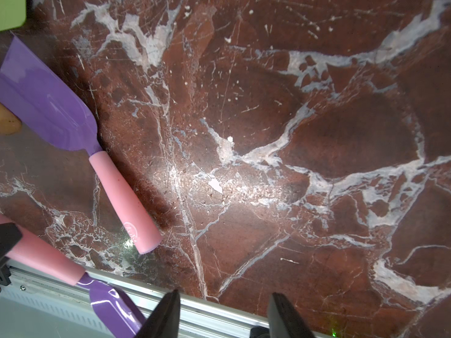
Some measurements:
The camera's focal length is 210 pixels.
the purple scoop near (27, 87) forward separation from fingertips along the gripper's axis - 13.8 cm
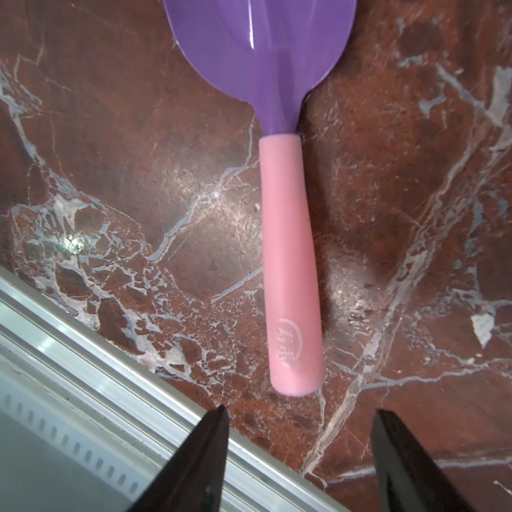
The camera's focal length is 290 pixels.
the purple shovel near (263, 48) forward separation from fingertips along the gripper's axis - 6.7 cm
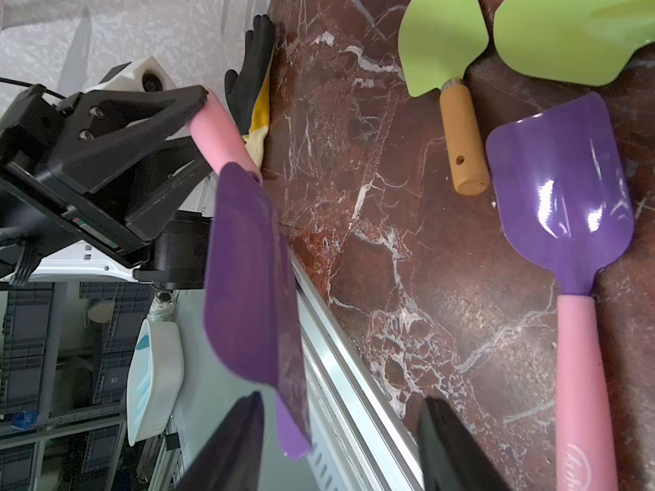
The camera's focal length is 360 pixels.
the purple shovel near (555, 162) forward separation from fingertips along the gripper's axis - 13.5 cm
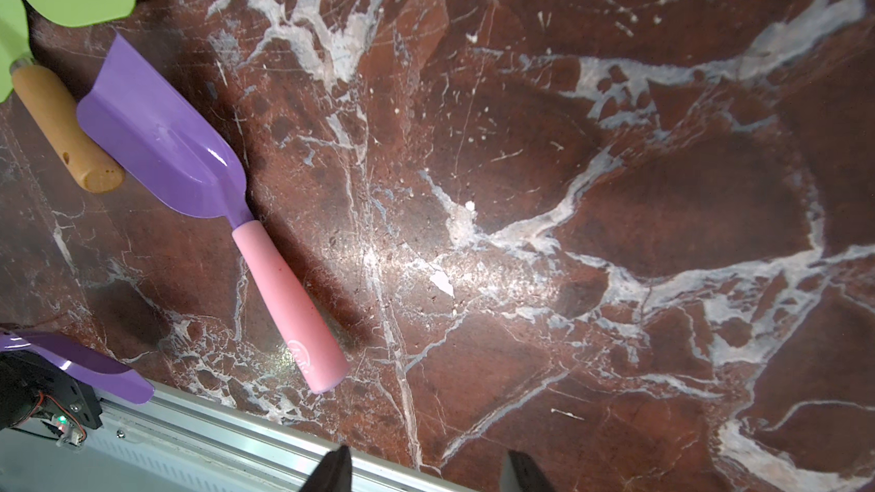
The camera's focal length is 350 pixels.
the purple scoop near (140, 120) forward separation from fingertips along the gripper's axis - 14.2 cm
